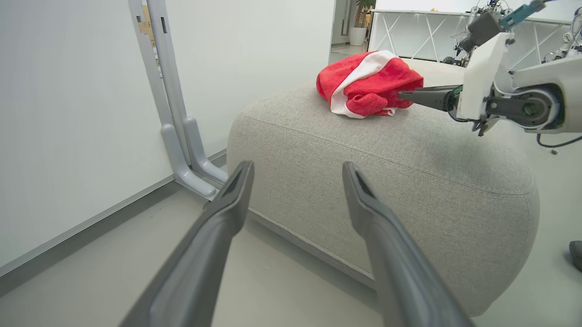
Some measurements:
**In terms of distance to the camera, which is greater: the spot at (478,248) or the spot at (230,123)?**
spot at (230,123)

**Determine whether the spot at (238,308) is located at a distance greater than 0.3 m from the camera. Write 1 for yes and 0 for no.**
1

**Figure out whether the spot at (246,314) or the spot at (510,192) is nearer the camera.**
spot at (510,192)

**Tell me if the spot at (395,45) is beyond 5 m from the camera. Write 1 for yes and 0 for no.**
0

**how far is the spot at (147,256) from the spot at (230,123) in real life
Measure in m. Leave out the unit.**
0.488

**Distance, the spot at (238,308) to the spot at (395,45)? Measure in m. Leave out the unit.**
4.009

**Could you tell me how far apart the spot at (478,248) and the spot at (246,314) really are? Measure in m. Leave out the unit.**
0.414

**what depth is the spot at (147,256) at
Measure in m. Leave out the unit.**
0.527

